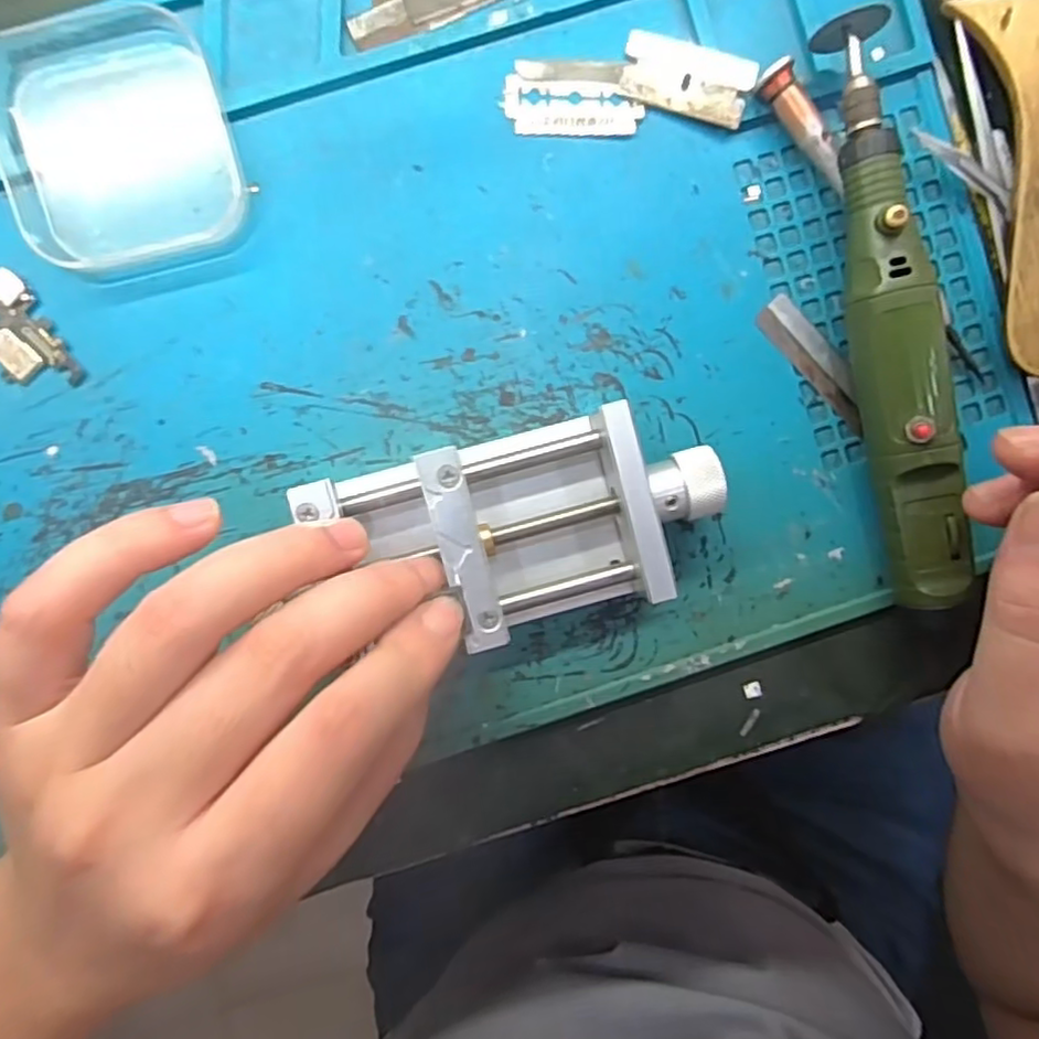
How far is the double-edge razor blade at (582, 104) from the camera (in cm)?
21.6
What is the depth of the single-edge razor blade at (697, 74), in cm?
21.7
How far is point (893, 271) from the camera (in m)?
0.199
